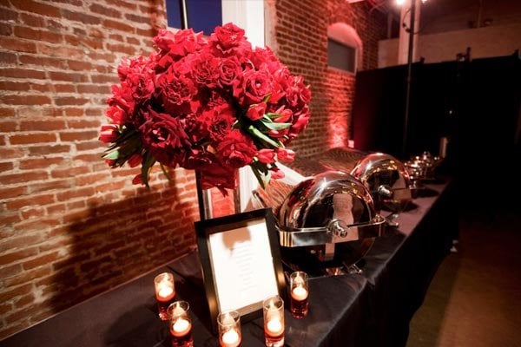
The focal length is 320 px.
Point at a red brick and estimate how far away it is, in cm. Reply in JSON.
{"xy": [29, 201], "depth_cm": 119.4}
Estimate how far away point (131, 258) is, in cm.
152.6
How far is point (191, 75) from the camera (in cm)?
60.3
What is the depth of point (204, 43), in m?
0.663
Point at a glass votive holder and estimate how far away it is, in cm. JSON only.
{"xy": [299, 294], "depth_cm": 73.8}
